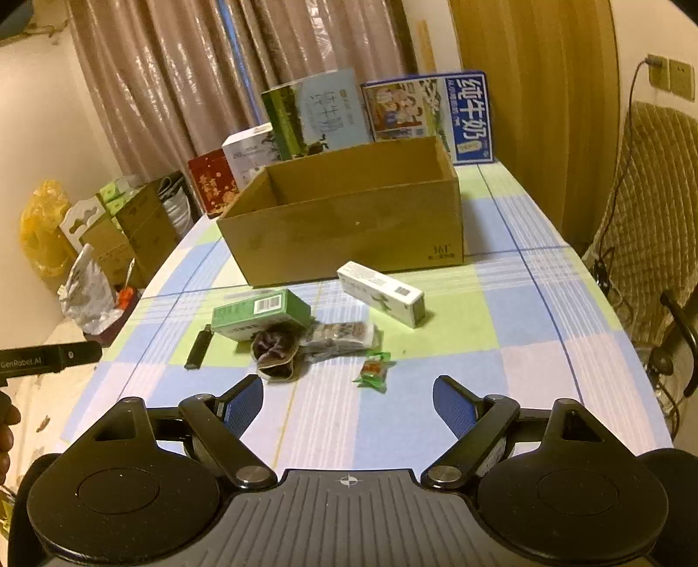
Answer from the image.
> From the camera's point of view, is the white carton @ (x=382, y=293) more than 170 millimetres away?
yes
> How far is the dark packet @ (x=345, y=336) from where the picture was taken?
0.353 metres
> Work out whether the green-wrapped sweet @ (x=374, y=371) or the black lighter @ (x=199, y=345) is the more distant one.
the black lighter
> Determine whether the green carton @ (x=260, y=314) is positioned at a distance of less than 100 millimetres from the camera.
no
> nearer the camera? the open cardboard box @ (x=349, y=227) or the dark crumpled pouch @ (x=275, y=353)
the dark crumpled pouch
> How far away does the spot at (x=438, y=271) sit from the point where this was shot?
0.433 metres
